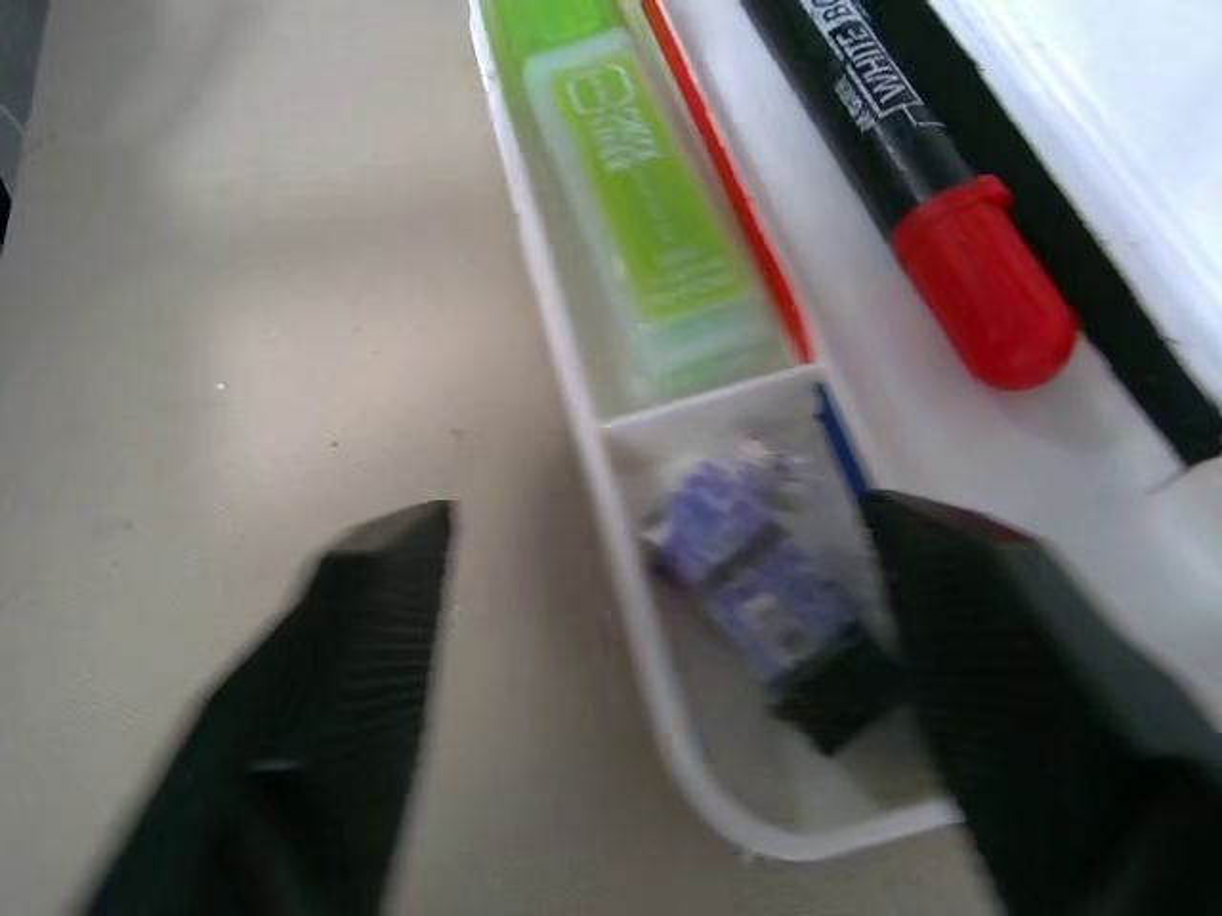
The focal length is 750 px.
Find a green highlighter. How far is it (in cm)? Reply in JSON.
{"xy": [680, 285], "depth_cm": 13.3}
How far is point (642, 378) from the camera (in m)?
0.132
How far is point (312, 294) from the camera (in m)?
0.160
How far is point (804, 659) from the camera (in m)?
0.108
